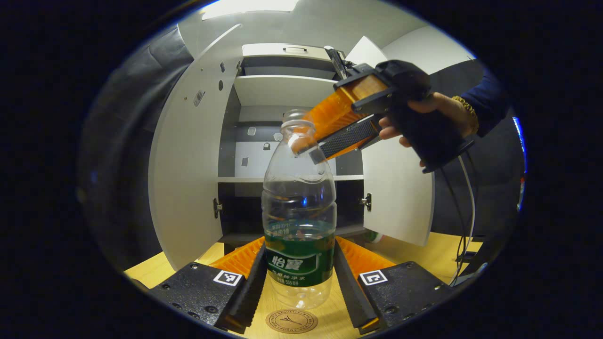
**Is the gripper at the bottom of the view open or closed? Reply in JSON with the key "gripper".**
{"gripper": "closed around a bottle"}

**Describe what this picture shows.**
A fisheye view shows a clear plastic bottle with a green label held between the jaws of a gripper, with a hand holding a second orange and black gripper near its neck and an open white cabinet behind.

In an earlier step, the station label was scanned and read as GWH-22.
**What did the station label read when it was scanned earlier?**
GWH-22

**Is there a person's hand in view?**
Yes, on the right.

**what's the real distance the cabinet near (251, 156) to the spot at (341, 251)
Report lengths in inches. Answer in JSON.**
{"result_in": 24.2}

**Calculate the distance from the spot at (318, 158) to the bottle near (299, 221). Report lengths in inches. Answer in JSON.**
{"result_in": 2.3}

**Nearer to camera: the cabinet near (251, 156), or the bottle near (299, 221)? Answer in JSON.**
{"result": "bottle"}

